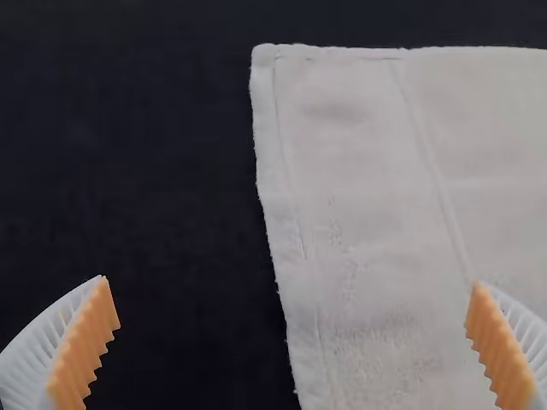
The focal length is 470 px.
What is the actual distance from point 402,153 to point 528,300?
99mm

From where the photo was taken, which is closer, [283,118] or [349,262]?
[349,262]

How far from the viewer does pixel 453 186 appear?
8.88 inches

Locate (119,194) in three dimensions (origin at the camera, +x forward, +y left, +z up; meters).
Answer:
(0.211, 0.084, 0.009)

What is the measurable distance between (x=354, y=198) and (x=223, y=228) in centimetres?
6.2

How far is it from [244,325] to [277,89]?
0.421 ft

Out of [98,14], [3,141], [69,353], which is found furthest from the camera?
[98,14]

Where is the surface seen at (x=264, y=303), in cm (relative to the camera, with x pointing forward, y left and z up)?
(19.3, 1.2, -3.7)

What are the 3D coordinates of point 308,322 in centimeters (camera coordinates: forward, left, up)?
(19.0, -0.6, -4.5)

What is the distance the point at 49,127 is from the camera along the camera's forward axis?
0.228 meters

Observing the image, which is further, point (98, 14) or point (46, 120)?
point (98, 14)

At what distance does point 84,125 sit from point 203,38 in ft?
0.298

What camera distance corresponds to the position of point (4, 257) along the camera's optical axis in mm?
191

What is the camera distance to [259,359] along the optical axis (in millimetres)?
181

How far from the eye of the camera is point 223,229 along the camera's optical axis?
20.7 centimetres

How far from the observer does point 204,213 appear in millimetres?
210

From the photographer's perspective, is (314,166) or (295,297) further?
(314,166)

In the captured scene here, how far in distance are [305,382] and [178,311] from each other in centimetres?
6.0

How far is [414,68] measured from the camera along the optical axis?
26.4 cm

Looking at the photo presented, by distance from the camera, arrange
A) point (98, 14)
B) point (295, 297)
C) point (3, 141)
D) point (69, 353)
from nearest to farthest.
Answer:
1. point (69, 353)
2. point (295, 297)
3. point (3, 141)
4. point (98, 14)

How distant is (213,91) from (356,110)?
78mm

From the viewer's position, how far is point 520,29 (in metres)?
0.303

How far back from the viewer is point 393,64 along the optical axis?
0.264 m
